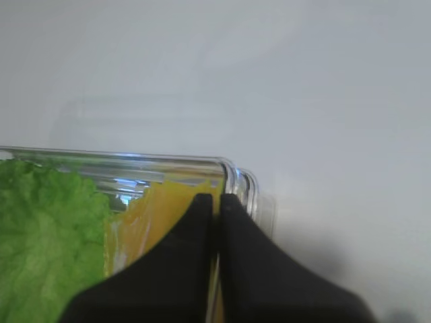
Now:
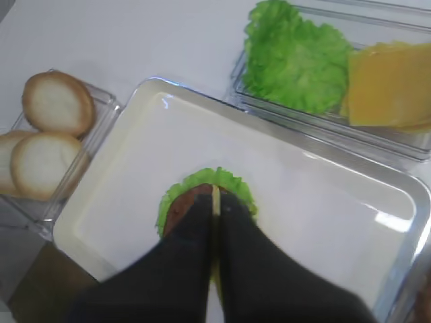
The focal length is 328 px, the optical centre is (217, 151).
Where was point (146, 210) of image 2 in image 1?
out of view
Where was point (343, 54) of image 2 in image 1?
[99, 222]
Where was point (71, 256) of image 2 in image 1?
out of view
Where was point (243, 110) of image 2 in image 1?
out of view
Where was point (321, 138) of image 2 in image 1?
out of view
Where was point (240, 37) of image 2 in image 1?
hidden
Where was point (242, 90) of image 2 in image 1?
out of view
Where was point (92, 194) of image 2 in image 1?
out of view
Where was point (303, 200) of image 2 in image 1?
out of view
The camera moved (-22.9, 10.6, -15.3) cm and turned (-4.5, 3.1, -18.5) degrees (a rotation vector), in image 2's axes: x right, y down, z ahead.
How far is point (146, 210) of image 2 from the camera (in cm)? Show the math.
Same point in image 1: out of view, so can't triangulate
Estimated depth ≈ 40.8 cm
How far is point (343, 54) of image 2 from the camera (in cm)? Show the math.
Same point in image 1: (99, 222)
Lens distortion: small
With the camera's turn undone = (99, 222) rotated by (4.5, -3.1, 18.5) degrees = (67, 153)
Shift in x = 67 - 343 = -276 px
Pixels from centre = 67 - 217 = -150 px
Depth = (focal length × move right - pixels from centre × move ahead) / shift = (328 × (-22.9) - (-150) × (-15.3)) / (-276) = (-7511.2 - 2295) / (-276) = -9806.2 / (-276) = 35.5 cm
